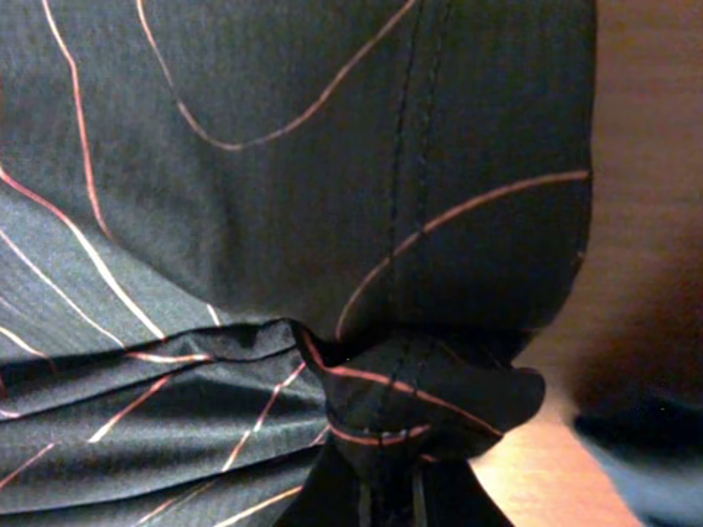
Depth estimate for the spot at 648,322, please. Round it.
Roughly 8 cm.

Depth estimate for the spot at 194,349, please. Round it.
Roughly 11 cm.

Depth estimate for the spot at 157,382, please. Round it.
Roughly 11 cm.

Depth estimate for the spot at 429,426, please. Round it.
Roughly 8 cm.

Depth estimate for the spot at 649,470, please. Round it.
Roughly 9 cm.

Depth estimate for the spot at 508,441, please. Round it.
Roughly 10 cm.

